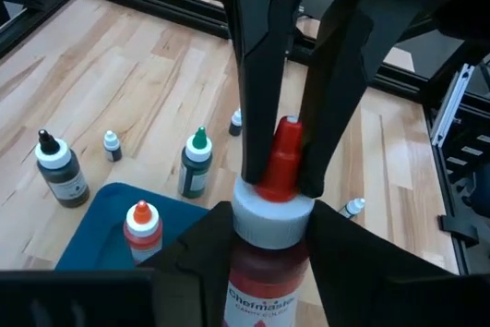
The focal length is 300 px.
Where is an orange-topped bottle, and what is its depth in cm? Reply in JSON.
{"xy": [140, 224], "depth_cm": 25.4}
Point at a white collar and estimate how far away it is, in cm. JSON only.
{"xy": [265, 209], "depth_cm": 9.1}
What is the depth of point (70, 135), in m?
0.398
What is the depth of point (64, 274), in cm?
3.6
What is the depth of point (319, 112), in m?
0.084
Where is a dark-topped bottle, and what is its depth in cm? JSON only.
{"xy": [60, 170], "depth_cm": 28.7}
